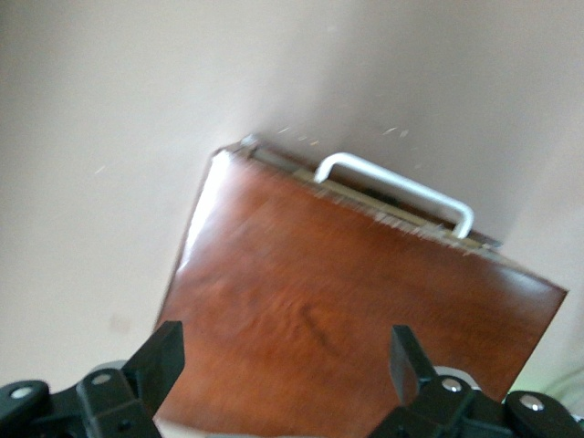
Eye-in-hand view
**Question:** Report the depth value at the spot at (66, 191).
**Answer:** 47.3 cm.

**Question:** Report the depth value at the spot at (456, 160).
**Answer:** 49.9 cm.

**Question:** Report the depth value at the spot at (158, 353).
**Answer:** 12.8 cm.

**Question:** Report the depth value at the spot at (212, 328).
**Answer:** 30.9 cm.

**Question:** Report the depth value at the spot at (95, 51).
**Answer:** 43.3 cm.

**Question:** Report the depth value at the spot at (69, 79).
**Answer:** 43.9 cm.

